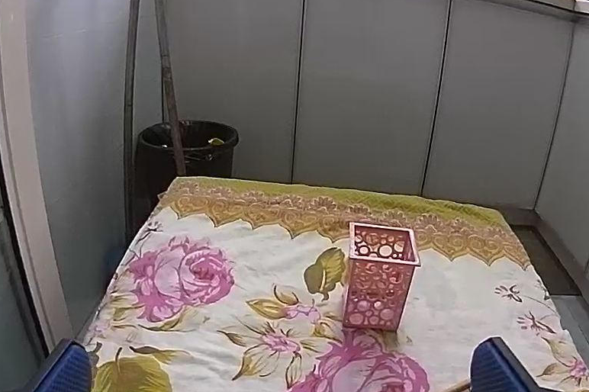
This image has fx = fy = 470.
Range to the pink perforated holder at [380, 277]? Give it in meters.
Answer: The distance from the camera to the pink perforated holder at [380, 277] is 0.504 meters.
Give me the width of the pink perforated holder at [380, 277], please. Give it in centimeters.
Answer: The physical width of the pink perforated holder at [380, 277] comes out to 7.2 centimeters.
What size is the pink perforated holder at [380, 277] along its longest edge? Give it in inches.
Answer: Measured end to end, the pink perforated holder at [380, 277] is approximately 5.0 inches.
